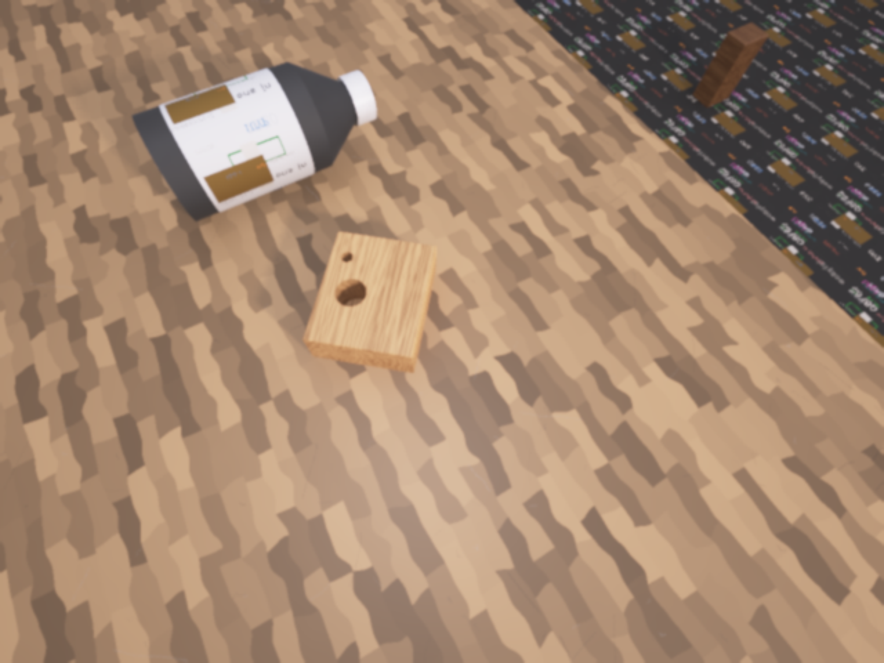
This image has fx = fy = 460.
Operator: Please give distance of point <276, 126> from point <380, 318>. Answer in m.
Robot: 0.125 meters.
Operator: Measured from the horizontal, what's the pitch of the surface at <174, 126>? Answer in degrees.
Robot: 15°.
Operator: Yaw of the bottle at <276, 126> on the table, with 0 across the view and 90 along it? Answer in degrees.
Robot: 31°.
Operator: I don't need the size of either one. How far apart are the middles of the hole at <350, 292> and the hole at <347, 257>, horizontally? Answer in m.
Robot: 0.023 meters.
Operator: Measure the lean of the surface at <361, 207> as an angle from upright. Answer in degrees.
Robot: 90°.
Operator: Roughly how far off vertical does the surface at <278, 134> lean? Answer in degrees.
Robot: 34°.
